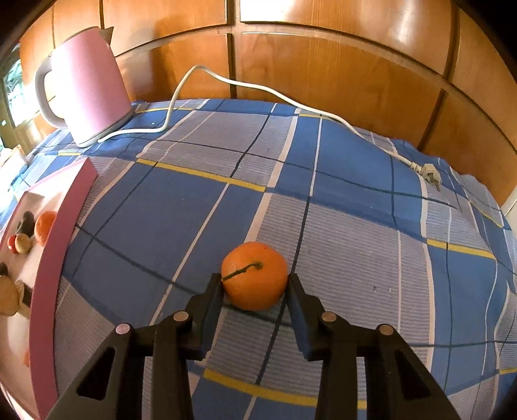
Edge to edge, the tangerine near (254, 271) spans 3.7 cm.
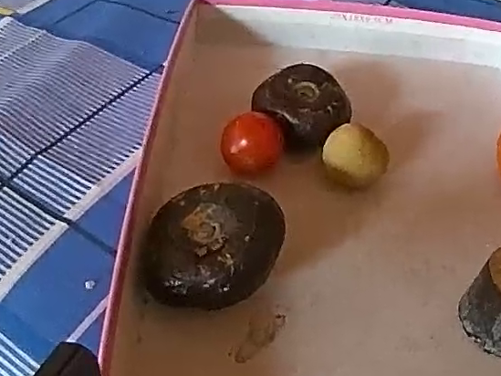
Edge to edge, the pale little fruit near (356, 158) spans 2.6 cm.
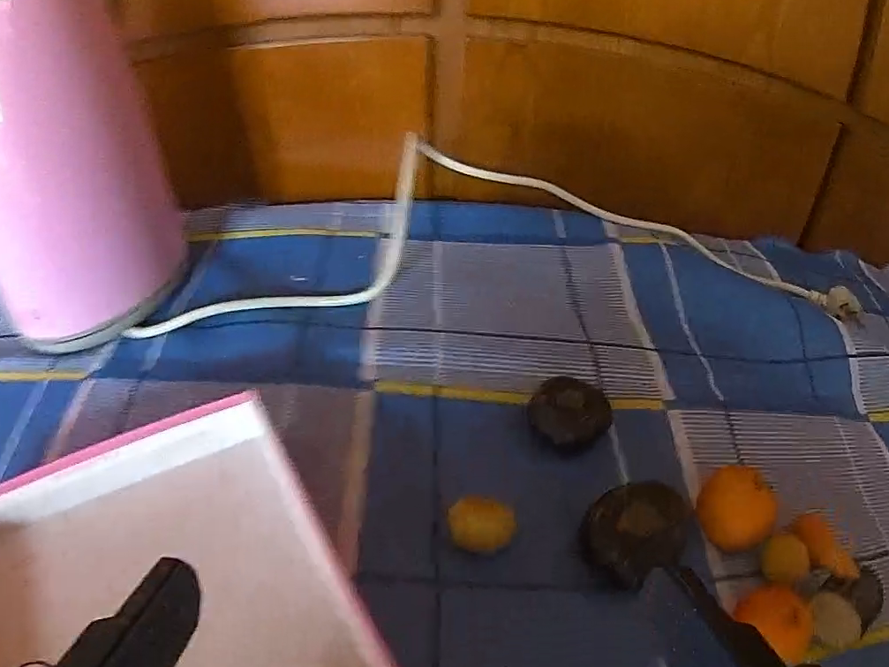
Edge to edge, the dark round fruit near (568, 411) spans 3.9 cm.
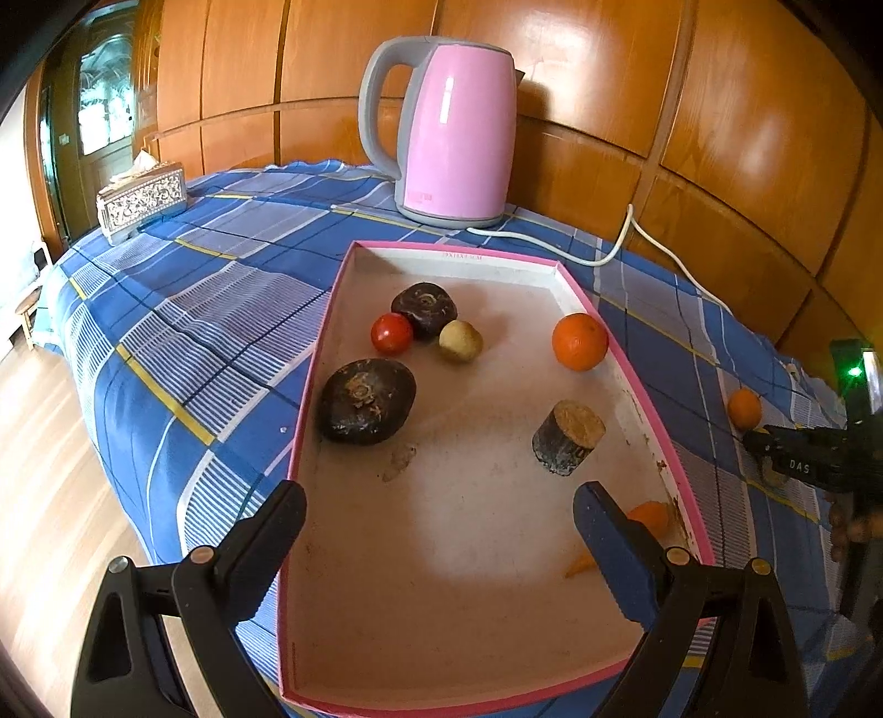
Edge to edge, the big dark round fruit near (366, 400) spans 4.5 cm.
